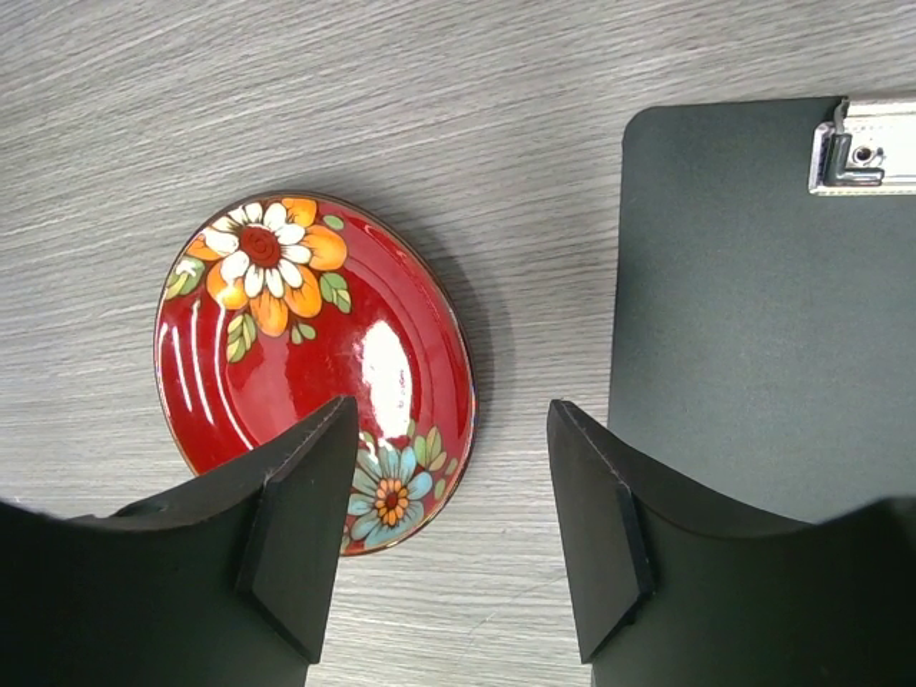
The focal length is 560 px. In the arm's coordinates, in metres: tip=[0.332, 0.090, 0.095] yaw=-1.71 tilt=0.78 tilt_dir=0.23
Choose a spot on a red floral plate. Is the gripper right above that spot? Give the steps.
Red floral plate: at (308, 358)
Where the gripper would land: (520, 359)
Offset right in the image ~ -0.092 m
Offset up in the image ~ -0.004 m
Image right, in the arm's axes = (cos(yaw), sin(yaw)) = (cos(-1.71), sin(-1.71)) = (-0.139, -0.990)
Image up, in the arm's axes = (-sin(yaw), cos(yaw)) = (0.990, -0.139)
Move = offset right * image right + offset up * image up = -0.092 * (-0.139, -0.990) + (-0.004) * (0.990, -0.139) = (0.009, 0.092) m
Goal = tip + move = (0.332, 0.090) + (0.009, 0.092) = (0.341, 0.182) m
Distance to move = sqrt(0.009**2 + 0.092**2) = 0.092 m
Lined up (within 0.02 m)? 0.092 >= 0.02, so no
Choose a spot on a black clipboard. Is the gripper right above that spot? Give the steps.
Black clipboard: at (759, 286)
Where the gripper would land: (520, 359)
Offset right in the image ~ 0.084 m
Offset up in the image ~ 0.030 m
Image right, in the arm's axes = (cos(yaw), sin(yaw)) = (cos(-1.71), sin(-1.71)) = (-0.139, -0.990)
Image up, in the arm's axes = (-sin(yaw), cos(yaw)) = (0.990, -0.139)
Move = offset right * image right + offset up * image up = 0.084 * (-0.139, -0.990) + 0.030 * (0.990, -0.139) = (0.018, -0.087) m
Goal = tip + move = (0.332, 0.090) + (0.018, -0.087) = (0.350, 0.003) m
Distance to move = sqrt(0.018**2 + (-0.087)**2) = 0.089 m
Lined up (within 0.02 m)? 0.089 >= 0.02, so no
